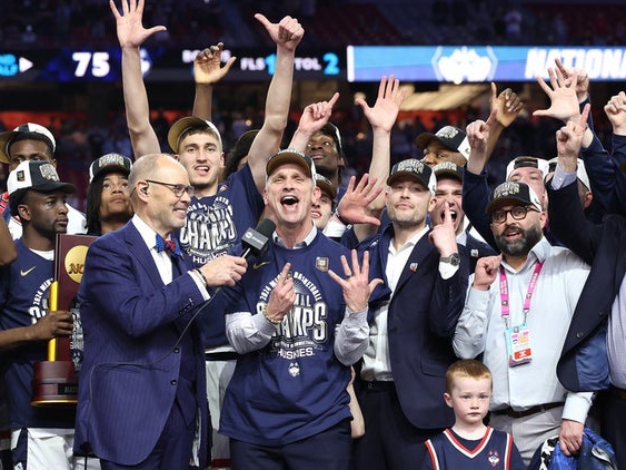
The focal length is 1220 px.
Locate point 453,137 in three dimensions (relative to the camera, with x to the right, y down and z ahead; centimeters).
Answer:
(79, -55, 690)

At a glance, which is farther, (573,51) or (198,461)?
(573,51)

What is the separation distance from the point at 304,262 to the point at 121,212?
4.01 ft

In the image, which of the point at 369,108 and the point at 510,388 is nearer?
the point at 510,388

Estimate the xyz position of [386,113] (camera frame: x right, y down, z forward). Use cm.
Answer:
(39, -64, 643)

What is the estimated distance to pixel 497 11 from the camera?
1076 inches

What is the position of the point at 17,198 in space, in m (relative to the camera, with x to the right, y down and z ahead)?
(-1.48, -0.18, 6.11)

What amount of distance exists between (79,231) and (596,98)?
23403 millimetres

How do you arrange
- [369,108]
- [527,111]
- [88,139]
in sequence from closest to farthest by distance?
[369,108], [88,139], [527,111]

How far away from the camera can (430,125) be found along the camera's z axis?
1035 inches

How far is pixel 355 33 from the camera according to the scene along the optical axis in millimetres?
27147

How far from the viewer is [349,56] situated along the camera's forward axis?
22.2 metres

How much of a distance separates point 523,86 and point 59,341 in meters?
24.4

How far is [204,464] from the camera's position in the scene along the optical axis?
17.2ft

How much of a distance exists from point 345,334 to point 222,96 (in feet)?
72.8

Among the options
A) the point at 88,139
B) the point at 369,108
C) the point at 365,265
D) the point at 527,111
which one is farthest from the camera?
the point at 527,111

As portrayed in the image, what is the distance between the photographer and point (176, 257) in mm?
5091

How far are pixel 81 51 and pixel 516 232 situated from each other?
16.3 meters

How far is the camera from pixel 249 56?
22.0 meters

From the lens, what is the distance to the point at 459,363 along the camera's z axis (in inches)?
208

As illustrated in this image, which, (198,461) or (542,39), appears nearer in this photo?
(198,461)

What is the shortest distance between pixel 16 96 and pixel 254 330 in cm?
2369

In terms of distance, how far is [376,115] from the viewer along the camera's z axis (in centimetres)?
643
